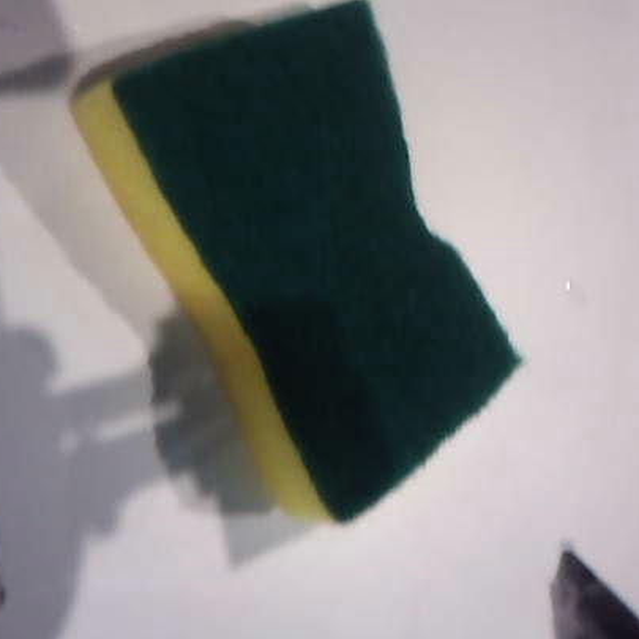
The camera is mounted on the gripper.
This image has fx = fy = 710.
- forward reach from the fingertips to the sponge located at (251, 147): 0.09 m.
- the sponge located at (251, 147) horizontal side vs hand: Left.
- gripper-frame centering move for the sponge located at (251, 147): 0.01 m to the left, 0.03 m up.
